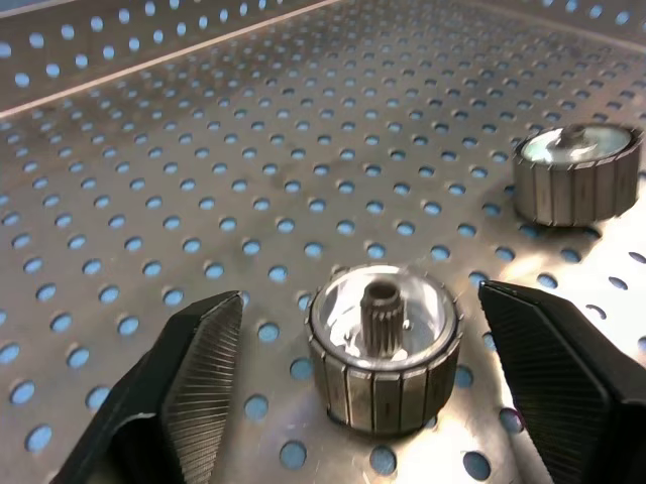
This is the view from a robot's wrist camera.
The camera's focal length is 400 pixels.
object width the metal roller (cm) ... 3
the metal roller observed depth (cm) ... 9
